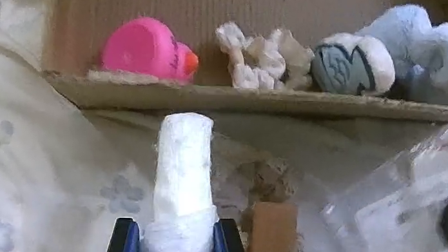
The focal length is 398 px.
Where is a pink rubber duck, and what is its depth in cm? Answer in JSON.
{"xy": [147, 55], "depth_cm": 19.6}
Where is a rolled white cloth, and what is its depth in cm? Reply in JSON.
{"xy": [184, 177], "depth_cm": 12.2}
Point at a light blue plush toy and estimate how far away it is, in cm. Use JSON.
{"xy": [405, 61], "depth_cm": 19.5}
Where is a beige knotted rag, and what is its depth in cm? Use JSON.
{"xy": [263, 61], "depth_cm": 21.2}
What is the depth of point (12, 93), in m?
0.21
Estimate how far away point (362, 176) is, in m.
0.22
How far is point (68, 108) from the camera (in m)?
0.21
